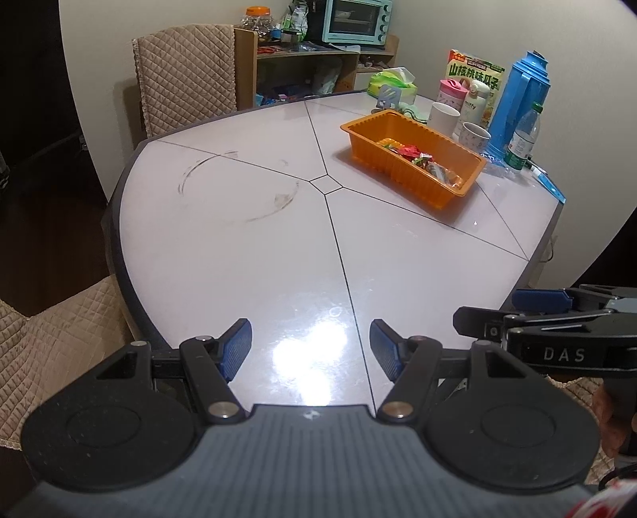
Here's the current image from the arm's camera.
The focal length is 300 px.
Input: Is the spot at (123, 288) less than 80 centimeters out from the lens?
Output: Yes
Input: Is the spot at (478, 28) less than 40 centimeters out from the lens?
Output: No
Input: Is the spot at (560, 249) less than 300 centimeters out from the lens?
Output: Yes
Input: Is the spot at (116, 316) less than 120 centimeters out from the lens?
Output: Yes
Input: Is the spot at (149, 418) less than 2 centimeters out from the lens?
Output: No
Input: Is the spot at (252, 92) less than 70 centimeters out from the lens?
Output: No
